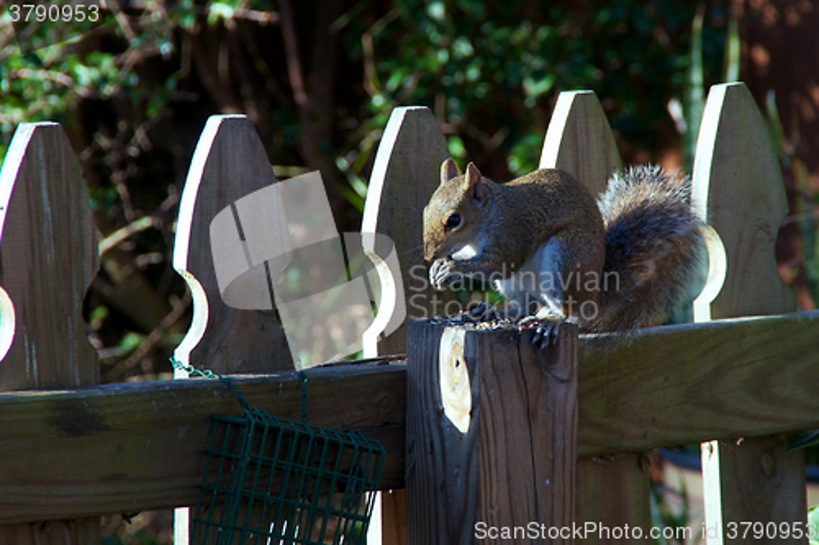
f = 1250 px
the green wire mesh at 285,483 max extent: 12.9 cm
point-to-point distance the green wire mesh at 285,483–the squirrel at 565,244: 35.3 cm
